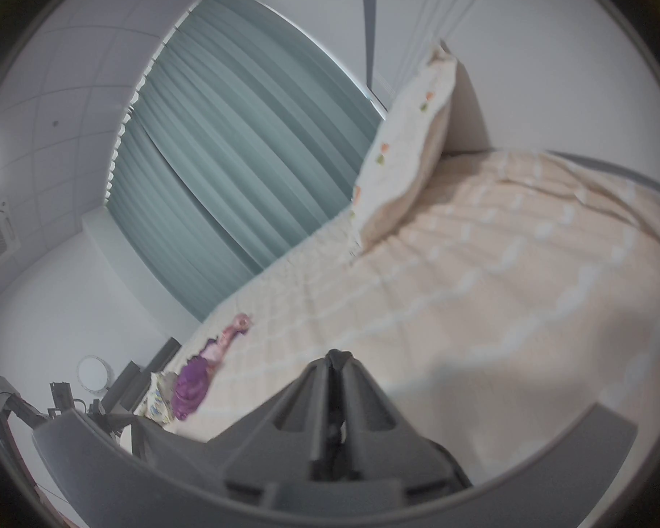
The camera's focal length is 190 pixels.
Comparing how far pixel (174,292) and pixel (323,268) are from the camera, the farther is pixel (174,292).
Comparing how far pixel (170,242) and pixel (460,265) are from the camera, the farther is pixel (170,242).
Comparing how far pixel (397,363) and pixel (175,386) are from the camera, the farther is pixel (175,386).
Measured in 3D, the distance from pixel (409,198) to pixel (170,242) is 238.7 centimeters.
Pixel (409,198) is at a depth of 31.4 centimeters.
